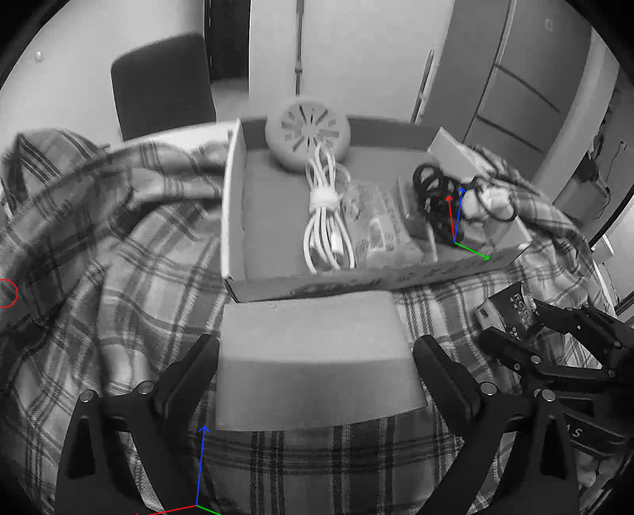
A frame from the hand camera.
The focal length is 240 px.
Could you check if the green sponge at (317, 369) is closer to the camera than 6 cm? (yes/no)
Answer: no
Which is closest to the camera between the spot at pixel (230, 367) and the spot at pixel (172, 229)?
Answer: the spot at pixel (230, 367)
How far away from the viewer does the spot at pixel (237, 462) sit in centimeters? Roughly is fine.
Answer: 9 cm
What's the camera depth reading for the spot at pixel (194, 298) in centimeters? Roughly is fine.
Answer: 14 cm
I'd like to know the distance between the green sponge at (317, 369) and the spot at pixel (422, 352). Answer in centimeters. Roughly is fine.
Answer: 5 cm
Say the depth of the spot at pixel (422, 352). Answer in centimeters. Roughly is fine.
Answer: 10 cm
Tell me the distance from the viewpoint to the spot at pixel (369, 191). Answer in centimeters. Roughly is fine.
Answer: 17 cm
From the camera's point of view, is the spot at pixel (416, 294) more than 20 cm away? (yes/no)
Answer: no
